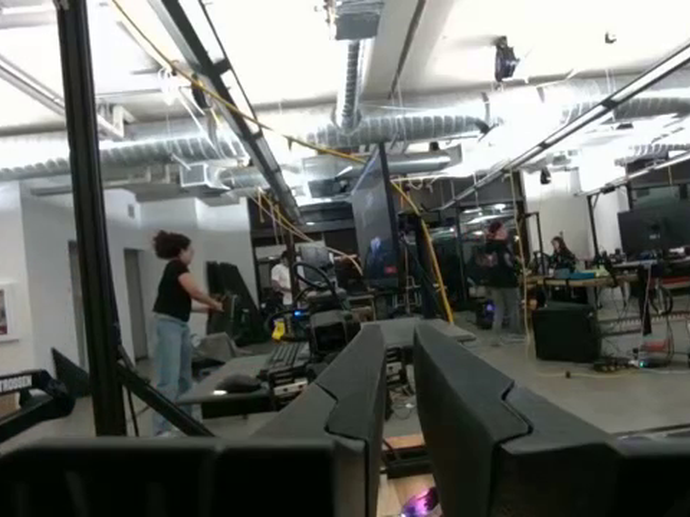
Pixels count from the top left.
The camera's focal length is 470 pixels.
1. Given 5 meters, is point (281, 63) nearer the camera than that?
yep
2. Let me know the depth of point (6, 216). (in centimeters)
I'd estimate 425.2 centimeters.
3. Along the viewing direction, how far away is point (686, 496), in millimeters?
36 millimeters.
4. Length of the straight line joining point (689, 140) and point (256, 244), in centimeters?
It comes to 467.7 centimeters.
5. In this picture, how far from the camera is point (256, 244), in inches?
That's 197.8 inches.
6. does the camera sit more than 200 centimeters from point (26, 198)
yep
